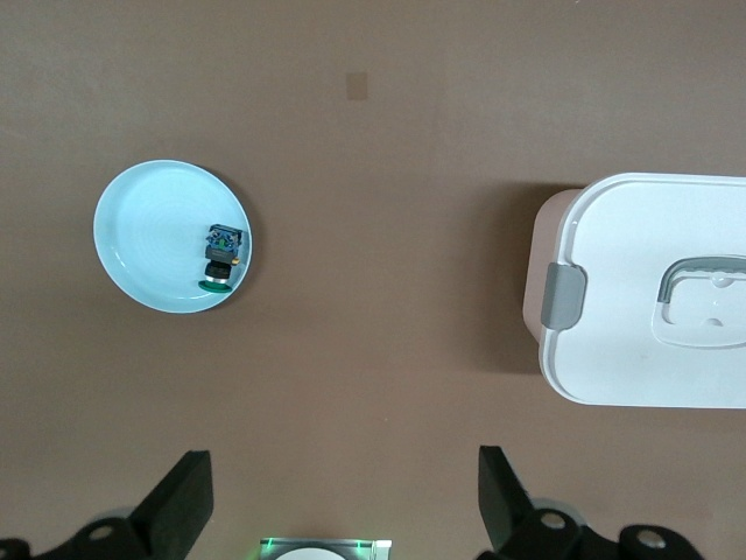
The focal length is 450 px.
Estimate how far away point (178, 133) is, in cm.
52.1
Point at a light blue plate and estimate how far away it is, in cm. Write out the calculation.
Position in the image: (146, 251)
Endpoints: (93, 236), (252, 236)
Size in pixels = 252 - 93 = 159 px
Actual size ≈ 18.7 cm
Distance = focal length · actual size / size in pixels = 450 · 18.7 / 159 = 52.9 cm
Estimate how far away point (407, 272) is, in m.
0.578
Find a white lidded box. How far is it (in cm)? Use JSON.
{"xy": [630, 233], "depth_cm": 41.8}
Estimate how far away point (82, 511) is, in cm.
65.4
